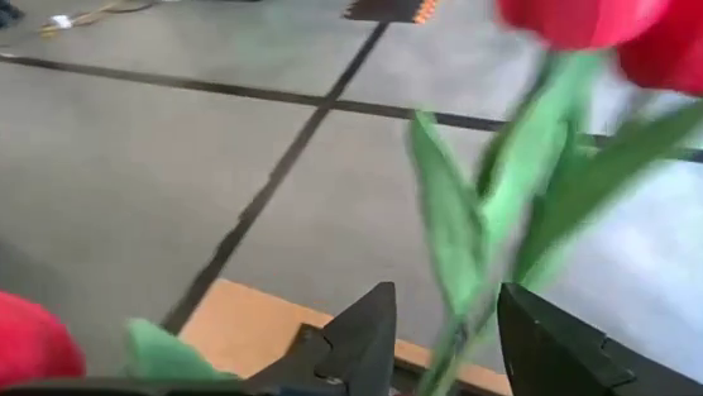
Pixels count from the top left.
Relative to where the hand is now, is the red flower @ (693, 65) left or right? For the red flower @ (693, 65), it's right.
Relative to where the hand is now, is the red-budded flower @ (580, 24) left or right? For the red-budded flower @ (580, 24), it's right.
